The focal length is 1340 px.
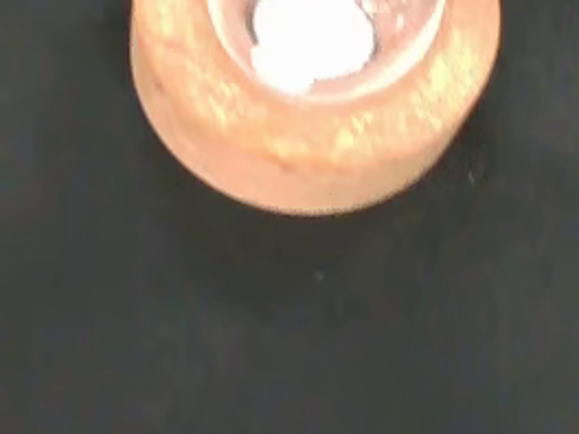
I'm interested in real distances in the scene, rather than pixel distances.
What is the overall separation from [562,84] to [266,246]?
8.3 centimetres

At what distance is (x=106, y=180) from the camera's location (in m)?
0.29

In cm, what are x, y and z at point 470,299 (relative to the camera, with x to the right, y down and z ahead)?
(4.0, 1.8, 29.6)

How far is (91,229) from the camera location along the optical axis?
0.947 ft

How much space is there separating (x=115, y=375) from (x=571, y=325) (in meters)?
0.10

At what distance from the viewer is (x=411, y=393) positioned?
287 millimetres

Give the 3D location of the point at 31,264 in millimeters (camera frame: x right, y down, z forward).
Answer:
(-55, 10, 284)

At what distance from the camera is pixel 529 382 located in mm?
292

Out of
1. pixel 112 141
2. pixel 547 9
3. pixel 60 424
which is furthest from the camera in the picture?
pixel 547 9

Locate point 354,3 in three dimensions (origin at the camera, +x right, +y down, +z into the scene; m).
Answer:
(0.013, -0.043, 0.268)

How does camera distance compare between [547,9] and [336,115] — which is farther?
[547,9]

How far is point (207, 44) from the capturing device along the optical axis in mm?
274

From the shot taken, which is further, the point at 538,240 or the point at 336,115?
the point at 538,240

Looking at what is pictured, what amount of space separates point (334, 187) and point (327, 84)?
23 millimetres

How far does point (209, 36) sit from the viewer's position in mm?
274

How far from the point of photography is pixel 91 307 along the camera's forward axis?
283mm

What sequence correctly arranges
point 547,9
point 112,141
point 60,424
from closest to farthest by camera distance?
point 60,424
point 112,141
point 547,9

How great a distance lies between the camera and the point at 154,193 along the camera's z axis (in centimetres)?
29.3

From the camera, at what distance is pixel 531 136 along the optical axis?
1.022ft

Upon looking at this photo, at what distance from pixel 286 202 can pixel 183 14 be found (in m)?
0.05

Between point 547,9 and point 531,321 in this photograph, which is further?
point 547,9

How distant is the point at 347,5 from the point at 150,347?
82mm

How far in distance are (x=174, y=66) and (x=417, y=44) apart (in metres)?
0.05
